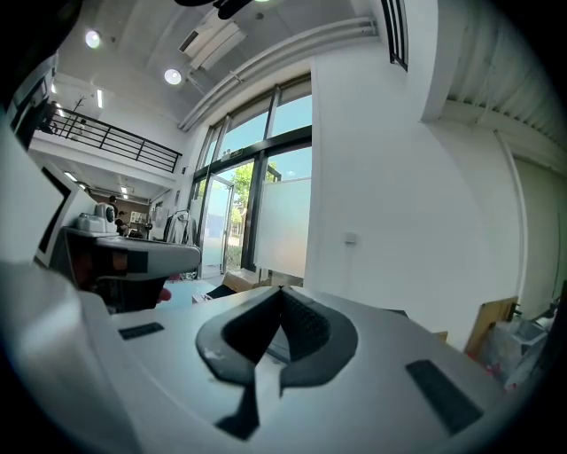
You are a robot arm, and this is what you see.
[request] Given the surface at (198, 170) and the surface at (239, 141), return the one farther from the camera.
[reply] the surface at (198, 170)
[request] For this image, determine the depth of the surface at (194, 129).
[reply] 11.8 feet
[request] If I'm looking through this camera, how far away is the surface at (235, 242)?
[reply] 9.8 feet
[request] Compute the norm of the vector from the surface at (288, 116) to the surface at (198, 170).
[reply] 8.8 feet
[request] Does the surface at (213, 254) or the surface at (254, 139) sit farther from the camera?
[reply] the surface at (213, 254)
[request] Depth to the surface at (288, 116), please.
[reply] 6.6 feet
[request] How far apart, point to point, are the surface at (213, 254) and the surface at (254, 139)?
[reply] 8.8 feet
